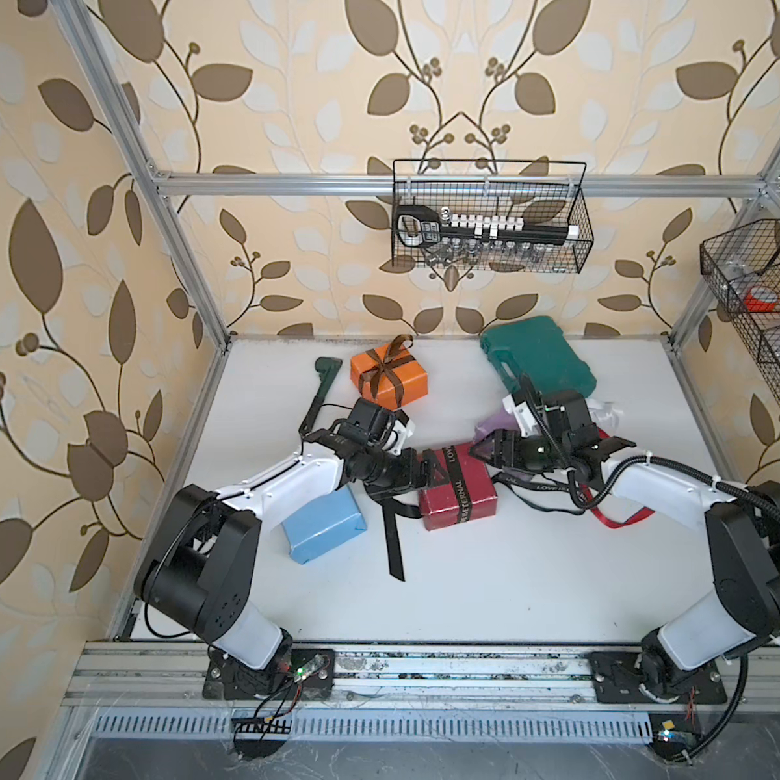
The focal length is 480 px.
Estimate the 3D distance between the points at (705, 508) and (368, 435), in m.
0.43
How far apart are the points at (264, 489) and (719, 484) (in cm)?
49.9
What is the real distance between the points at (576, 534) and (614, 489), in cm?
30.4
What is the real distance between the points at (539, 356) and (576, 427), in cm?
43.9
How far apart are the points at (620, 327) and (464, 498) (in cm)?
67.4
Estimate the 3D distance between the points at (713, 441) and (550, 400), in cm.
58.3
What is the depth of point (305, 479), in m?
0.57
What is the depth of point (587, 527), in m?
0.91
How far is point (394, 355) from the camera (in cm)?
107.1
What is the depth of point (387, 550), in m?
0.88
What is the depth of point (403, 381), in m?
1.04
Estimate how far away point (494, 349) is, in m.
1.14
